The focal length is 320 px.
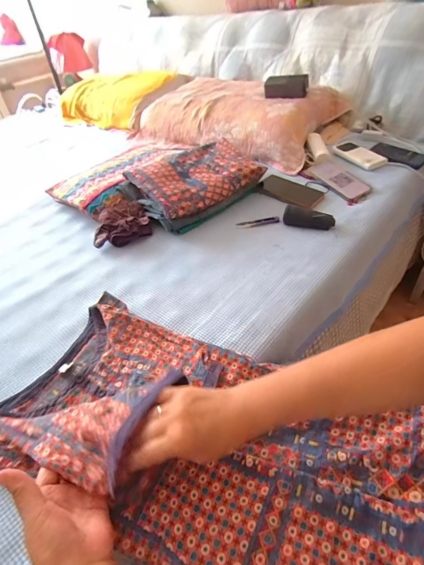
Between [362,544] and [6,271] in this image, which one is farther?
[6,271]

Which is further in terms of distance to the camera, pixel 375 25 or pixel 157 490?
pixel 375 25

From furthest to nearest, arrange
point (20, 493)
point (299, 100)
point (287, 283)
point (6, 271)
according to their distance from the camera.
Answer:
point (299, 100)
point (6, 271)
point (287, 283)
point (20, 493)

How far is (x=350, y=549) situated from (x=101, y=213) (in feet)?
2.434

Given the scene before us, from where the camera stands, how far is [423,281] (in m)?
1.094

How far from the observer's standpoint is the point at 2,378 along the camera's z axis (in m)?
0.491

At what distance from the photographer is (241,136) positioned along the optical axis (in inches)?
37.89

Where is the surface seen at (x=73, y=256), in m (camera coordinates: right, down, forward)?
(-0.313, -0.059, 0.712)

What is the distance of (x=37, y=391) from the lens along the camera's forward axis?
468mm

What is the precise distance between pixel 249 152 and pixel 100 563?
96.2 centimetres

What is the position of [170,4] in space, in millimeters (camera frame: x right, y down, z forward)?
(-225, -1498, 1699)

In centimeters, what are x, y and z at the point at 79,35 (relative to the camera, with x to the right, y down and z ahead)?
(-86.0, -160.4, 205.0)

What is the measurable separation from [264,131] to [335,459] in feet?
2.788

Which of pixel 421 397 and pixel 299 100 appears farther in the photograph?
pixel 299 100

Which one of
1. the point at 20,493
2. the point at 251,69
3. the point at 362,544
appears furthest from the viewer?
the point at 251,69

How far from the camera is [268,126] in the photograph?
91.9cm

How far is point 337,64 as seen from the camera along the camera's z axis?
1018mm

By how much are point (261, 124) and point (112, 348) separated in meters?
0.777

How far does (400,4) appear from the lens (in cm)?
94.6

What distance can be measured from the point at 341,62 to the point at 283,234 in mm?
714

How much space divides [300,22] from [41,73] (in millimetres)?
2016

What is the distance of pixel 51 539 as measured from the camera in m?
0.280

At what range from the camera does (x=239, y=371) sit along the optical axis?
47.0cm
